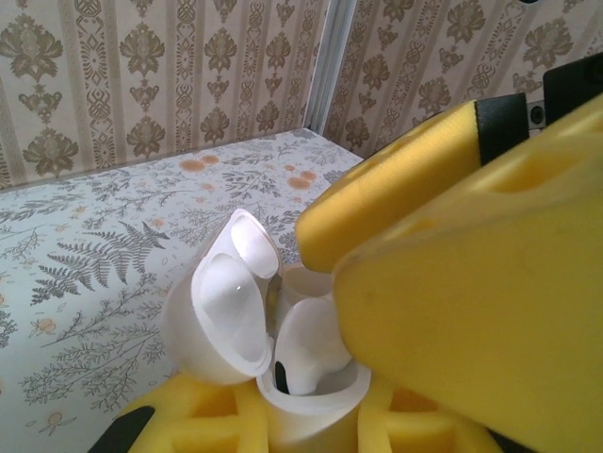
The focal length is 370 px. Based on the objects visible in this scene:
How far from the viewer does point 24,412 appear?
0.271m

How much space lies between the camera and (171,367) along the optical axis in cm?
32.3

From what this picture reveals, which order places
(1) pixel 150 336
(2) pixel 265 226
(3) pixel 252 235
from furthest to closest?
(2) pixel 265 226
(1) pixel 150 336
(3) pixel 252 235

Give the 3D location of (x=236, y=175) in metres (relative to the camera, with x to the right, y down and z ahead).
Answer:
(-0.115, -0.088, 0.621)

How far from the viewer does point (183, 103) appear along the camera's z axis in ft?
2.073

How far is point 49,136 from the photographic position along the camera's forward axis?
502mm

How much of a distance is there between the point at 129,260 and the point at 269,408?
0.403 meters

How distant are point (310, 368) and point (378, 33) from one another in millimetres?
816

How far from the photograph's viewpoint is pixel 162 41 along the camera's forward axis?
1.807ft

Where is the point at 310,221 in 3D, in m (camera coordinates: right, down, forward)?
(0.002, -0.002, 0.098)

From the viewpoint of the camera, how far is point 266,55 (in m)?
0.712

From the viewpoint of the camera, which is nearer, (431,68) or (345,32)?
(431,68)

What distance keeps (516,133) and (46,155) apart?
1.956ft

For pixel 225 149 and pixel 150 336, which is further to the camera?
pixel 225 149

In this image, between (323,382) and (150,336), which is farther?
(150,336)

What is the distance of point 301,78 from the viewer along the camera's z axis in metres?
0.824

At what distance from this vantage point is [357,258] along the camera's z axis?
0.051 m

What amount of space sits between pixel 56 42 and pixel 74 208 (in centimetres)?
20.6

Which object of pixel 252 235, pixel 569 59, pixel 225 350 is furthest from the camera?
pixel 569 59

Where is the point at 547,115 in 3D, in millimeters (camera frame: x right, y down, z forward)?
(69, -32, 103)

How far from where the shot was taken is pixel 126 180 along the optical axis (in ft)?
1.765

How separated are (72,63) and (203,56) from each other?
0.204m

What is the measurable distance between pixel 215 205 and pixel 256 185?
0.310 ft
